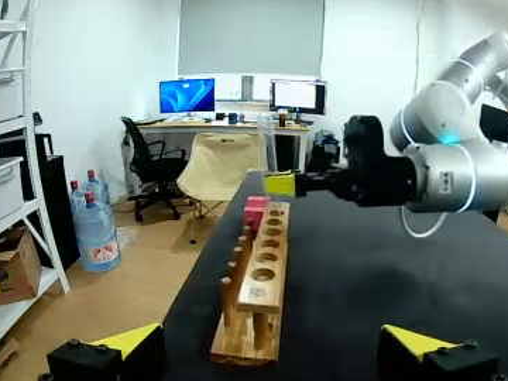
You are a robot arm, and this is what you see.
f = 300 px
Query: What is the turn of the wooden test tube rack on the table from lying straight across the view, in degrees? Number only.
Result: 80
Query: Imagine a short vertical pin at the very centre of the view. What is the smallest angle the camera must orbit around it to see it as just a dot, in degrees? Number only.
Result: 72
